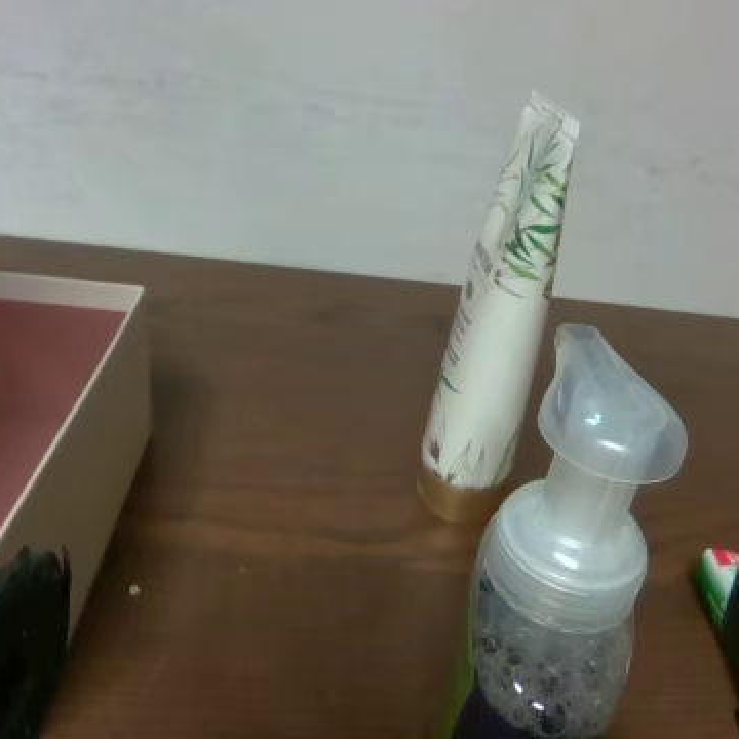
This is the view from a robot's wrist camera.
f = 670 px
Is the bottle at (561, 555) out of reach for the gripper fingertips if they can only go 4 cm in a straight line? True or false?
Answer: true
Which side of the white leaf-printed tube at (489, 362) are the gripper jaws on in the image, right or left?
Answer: left
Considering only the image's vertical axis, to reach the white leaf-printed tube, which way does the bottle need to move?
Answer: up
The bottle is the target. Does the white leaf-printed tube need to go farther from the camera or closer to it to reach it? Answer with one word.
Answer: closer
